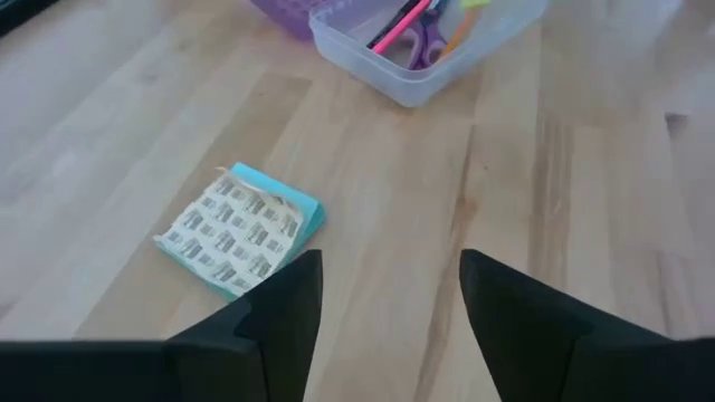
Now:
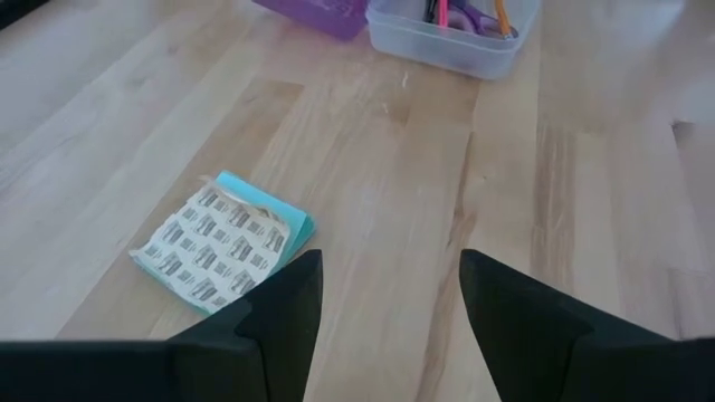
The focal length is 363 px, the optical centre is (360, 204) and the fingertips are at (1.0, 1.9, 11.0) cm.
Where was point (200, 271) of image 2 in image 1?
[220, 255]
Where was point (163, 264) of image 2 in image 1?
[185, 248]
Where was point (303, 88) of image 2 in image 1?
[311, 83]
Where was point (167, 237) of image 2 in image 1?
[187, 223]
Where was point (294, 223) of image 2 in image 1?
[307, 210]
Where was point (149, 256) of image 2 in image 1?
[171, 241]
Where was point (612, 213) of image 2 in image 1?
[607, 202]
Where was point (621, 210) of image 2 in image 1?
[615, 199]
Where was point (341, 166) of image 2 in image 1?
[349, 157]
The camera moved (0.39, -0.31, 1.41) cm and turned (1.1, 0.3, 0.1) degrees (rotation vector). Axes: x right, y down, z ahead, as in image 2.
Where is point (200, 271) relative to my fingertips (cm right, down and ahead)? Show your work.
In image 1: (220, 255)
Lens distortion: small
Without the rotation = (220, 255) rotated by (-1.1, -0.3, -0.1) degrees = (217, 262)
Disparity in x = 217 - 200 = 17 px
Pixels from centre = 217 - 360 = -143 px
Depth = (focal length * move right - pixels from centre * move ahead) / disparity = (363 * 0.39 - (-143) * 1.41) / 17 = (141.57 - (-201.63)) / 17 = 343.2 / 17 = 20.2 cm
Right of the camera = (x - centre x) * depth / focal length = (200 - 360) * 20.2 / 363 = -8.9 cm
Down from the camera = (y - centre y) * depth / focal length = (271 - 204) * 20.2 / 363 = 3.7 cm
From the fingertips = (right, down, depth) - fingertips = (-8.9, 3.7, 20.2) - (1.0, 1.9, 11.0) = (-9.9, 1.8, 9.2) cm
Is that point where the fingertips would close? no
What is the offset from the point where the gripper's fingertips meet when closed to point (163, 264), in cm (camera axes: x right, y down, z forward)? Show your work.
In image 1: (185, 248)
Lens distortion: small
Without the rotation = (185, 248) rotated by (-1.1, -0.3, -0.1) degrees = (182, 256)
Disparity in x = 182 - 163 = 19 px
Pixels from centre = 182 - 360 = -178 px
Depth = (focal length * move right - pixels from centre * move ahead) / disparity = (363 * 0.39 - (-178) * 1.41) / 19 = (141.57 - (-250.98)) / 19 = 392.55 / 19 = 20.7 cm
Right of the camera = (x - centre x) * depth / focal length = (163 - 360) * 20.7 / 363 = -11.2 cm
Down from the camera = (y - centre y) * depth / focal length = (264 - 204) * 20.7 / 363 = 3.4 cm
From the fingertips = (right, down, depth) - fingertips = (-11.2, 3.4, 20.7) - (1.0, 1.9, 11.0) = (-12.2, 1.5, 9.7) cm
Is that point where the fingertips would close? no
